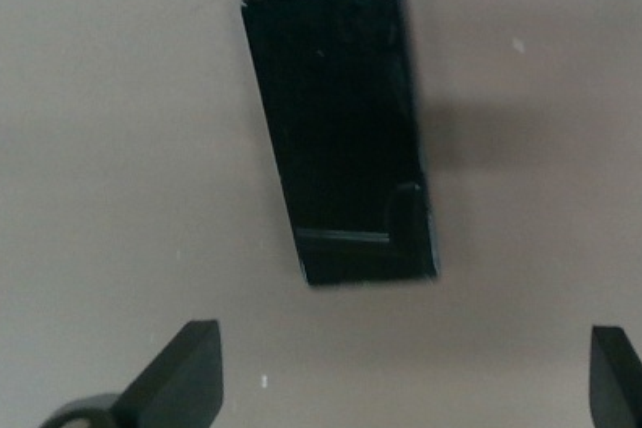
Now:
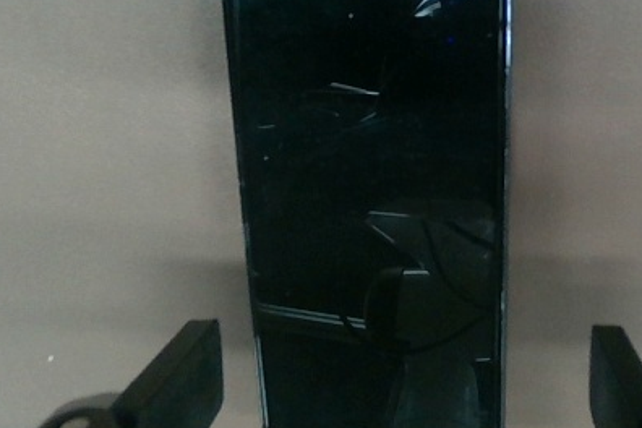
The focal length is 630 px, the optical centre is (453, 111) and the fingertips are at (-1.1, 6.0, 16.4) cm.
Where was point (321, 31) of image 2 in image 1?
[306, 65]
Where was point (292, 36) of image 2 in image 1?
[291, 69]
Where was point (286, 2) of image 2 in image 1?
[285, 50]
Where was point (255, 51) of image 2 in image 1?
[272, 82]
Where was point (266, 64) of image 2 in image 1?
[280, 89]
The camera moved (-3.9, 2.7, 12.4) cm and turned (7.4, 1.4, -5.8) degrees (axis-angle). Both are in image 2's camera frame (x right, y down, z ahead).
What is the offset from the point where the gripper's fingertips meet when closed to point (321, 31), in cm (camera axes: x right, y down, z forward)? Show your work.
Same point in image 1: (306, 65)
Lens distortion: small
Without the rotation = (306, 65) rotated by (-7.4, -1.4, 5.8) degrees = (291, 131)
Parallax in y = 131 - 31 = 100 px
Pixels from centre = 131 - 111 = 20 px
Depth = (focal length * move down - pixels from centre * move ahead) / parallax = (630 * 2.7 - 20 * 12.4) / 100 = (1701 - 248) / 100 = 1453 / 100 = 14.5 cm
Right of the camera = (x - centre x) * depth / focal length = (321 - 453) * 14.5 / 630 = -3.0 cm
Down from the camera = (y - centre y) * depth / focal length = (31 - 111) * 14.5 / 630 = -1.8 cm
Offset = (right, down, depth) - fingertips = (-3.0, -1.8, 14.5) - (-1.1, 6.0, 16.4) = (-1.9, -7.8, -1.9) cm
Between the fingers? no
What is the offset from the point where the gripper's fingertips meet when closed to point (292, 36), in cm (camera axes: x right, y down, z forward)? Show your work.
Same point in image 1: (291, 69)
Lens distortion: small
Without the rotation = (291, 69) rotated by (-7.4, -1.4, 5.8) degrees = (276, 133)
Parallax in y = 133 - 36 = 97 px
Pixels from centre = 133 - 111 = 22 px
Depth = (focal length * move down - pixels from centre * move ahead) / parallax = (630 * 2.7 - 22 * 12.4) / 97 = (1701 - 272.8) / 97 = 1428.2 / 97 = 14.7 cm
Right of the camera = (x - centre x) * depth / focal length = (292 - 453) * 14.7 / 630 = -3.8 cm
Down from the camera = (y - centre y) * depth / focal length = (36 - 111) * 14.7 / 630 = -1.8 cm
Offset = (right, down, depth) - fingertips = (-3.8, -1.8, 14.7) - (-1.1, 6.0, 16.4) = (-2.7, -7.8, -1.7) cm
Between the fingers? no
